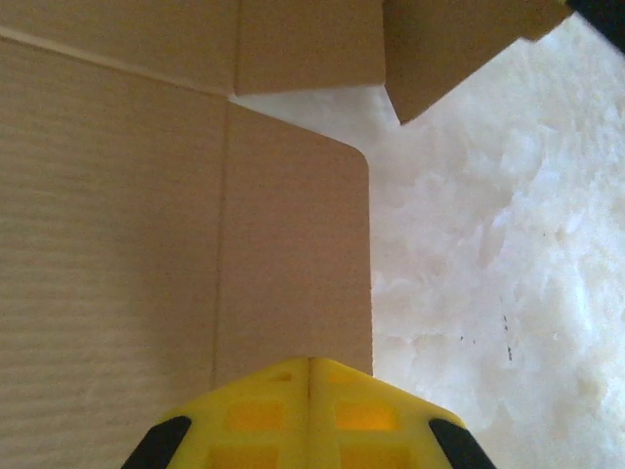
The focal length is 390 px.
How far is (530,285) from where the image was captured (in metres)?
0.196

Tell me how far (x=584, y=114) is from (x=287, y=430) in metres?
0.297

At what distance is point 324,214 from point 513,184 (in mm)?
122

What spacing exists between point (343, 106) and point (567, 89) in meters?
0.191

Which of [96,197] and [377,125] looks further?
[377,125]

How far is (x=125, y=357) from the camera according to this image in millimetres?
104

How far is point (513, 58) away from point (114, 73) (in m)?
0.220

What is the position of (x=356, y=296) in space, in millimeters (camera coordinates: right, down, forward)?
(19, 22, 144)

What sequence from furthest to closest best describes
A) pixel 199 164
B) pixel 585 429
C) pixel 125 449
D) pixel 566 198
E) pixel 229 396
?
pixel 566 198, pixel 585 429, pixel 199 164, pixel 125 449, pixel 229 396

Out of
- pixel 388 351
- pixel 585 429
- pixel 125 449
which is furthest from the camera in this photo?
pixel 585 429

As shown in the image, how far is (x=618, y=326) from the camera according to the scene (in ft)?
0.758

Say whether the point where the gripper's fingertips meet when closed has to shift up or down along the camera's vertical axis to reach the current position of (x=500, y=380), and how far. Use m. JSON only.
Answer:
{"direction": "down", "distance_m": 0.031}

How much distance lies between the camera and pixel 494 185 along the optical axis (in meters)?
0.196

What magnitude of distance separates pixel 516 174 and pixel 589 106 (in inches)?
4.54

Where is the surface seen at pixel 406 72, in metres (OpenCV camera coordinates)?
(0.039, -0.065, 0.150)

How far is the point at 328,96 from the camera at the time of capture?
0.506ft

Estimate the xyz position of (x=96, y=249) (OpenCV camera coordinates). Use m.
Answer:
(-0.058, 0.003, 0.106)

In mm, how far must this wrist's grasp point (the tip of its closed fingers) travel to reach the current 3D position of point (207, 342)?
37

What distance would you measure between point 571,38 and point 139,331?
0.329 meters

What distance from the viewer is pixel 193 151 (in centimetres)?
12.4

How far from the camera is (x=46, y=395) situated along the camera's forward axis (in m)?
0.095

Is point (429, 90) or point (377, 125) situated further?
point (377, 125)

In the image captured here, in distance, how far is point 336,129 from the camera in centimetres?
15.3

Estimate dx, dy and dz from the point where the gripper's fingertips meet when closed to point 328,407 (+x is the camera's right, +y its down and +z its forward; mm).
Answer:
(3, -4, -26)

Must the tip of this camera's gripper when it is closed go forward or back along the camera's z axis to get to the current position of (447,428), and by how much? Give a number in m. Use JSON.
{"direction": "back", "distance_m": 0.033}

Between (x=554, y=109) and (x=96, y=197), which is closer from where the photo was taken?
(x=96, y=197)

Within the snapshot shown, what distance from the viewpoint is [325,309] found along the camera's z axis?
13.7cm
